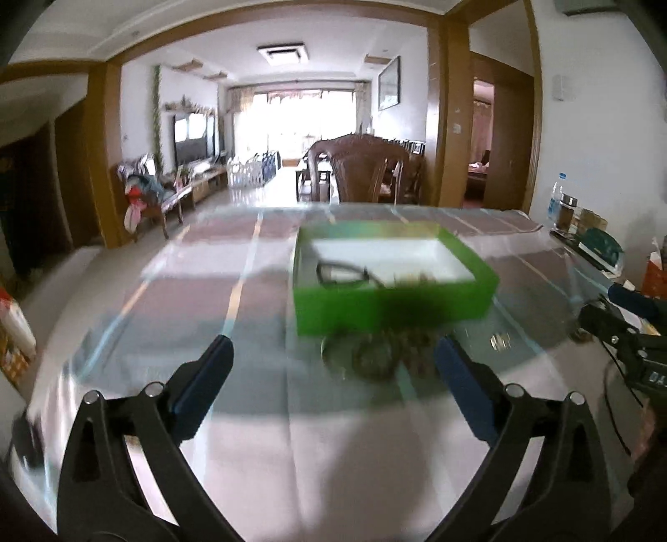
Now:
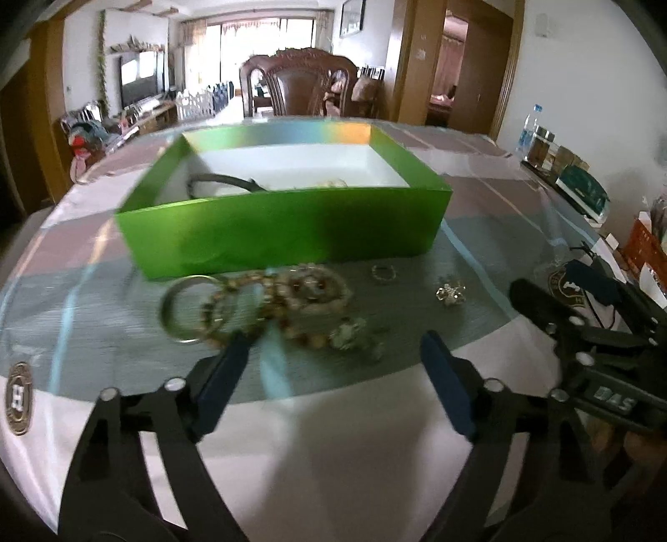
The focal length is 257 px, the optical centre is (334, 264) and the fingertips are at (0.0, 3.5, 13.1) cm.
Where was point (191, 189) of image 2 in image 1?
[318, 273]
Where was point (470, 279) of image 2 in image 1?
[512, 332]
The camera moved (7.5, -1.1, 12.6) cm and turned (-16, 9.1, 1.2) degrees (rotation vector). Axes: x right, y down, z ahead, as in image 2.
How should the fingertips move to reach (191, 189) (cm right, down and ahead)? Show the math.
Same point in image 1: (318, 273)
Lens distortion: too large to triangulate
Depth by eye ≈ 24.7 cm
Right of the camera ≈ -15.9 cm
Down from the camera ≈ -8.4 cm
Offset = (right, down, depth) − fingertips = (-15.9, -8.4, 24.7) − (0.0, 3.5, 13.1) = (-15.9, -11.9, 11.6) cm
Between the fingers? no
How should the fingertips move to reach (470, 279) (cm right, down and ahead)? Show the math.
Same point in image 1: (512, 332)
Lens distortion: too large to triangulate
Depth by eye ≈ 22.7 cm
Right of the camera ≈ 13.5 cm
Down from the camera ≈ 1.5 cm
Offset = (right, down, depth) − fingertips = (13.5, 1.5, 22.7) − (0.0, 3.5, 13.1) = (13.5, -2.0, 9.6) cm
Between the fingers? no
